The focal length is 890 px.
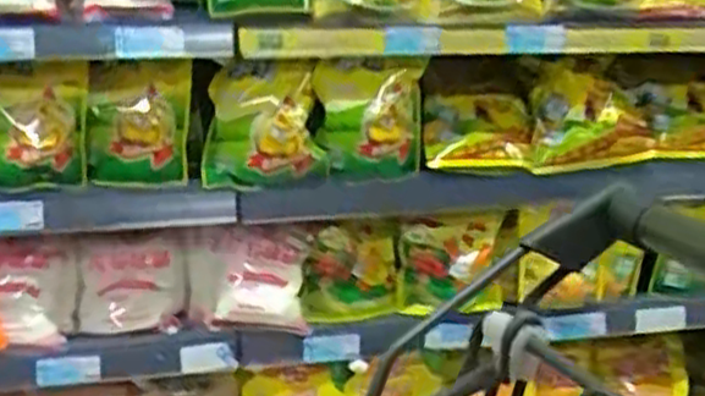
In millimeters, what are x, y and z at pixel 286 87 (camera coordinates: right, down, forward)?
(-86, -144, 1153)

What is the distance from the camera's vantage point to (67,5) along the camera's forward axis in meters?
1.038

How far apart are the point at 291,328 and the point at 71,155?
372 mm

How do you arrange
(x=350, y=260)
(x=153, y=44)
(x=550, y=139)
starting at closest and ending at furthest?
(x=153, y=44) → (x=550, y=139) → (x=350, y=260)

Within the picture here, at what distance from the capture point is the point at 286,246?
121.5 centimetres

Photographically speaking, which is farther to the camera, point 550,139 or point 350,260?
point 350,260

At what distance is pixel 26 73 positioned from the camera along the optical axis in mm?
1072

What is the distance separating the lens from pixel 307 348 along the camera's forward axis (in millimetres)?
1226

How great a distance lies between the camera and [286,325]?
1.212 meters

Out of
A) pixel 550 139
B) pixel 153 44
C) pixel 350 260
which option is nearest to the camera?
pixel 153 44

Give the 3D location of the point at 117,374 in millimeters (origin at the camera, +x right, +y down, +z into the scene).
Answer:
(-314, 237, 1187)

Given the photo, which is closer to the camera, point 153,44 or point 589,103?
point 153,44

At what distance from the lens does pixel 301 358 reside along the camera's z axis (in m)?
1.231

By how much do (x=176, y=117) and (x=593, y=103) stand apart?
0.558 meters

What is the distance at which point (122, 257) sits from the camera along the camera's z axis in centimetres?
121.2

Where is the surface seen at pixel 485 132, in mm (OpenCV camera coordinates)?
(174, -86, 1169)

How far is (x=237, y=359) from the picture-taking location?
3.965 feet

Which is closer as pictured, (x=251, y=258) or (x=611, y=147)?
(x=611, y=147)

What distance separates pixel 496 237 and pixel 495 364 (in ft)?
2.561

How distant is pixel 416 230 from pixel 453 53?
27.6cm

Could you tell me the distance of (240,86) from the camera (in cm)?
114.5

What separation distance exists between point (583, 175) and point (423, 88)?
25.2 cm

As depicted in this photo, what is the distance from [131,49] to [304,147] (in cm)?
25.2
